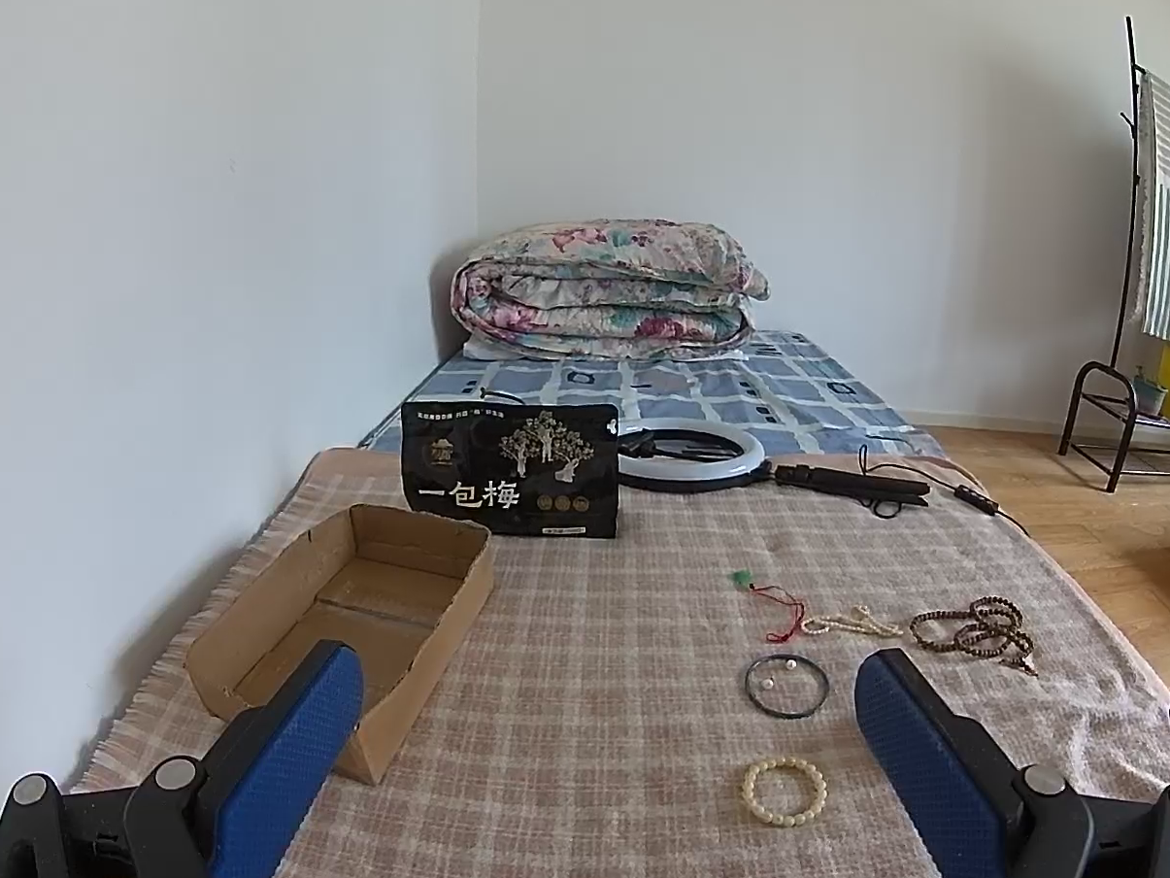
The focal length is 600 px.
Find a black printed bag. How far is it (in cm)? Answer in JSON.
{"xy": [510, 469], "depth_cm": 63.8}
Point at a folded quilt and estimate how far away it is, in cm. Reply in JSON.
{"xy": [602, 285], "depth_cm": 136.0}
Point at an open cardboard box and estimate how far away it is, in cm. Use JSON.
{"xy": [350, 620], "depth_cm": 50.0}
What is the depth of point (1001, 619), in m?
0.497
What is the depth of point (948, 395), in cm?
194.4
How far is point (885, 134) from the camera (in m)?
1.561
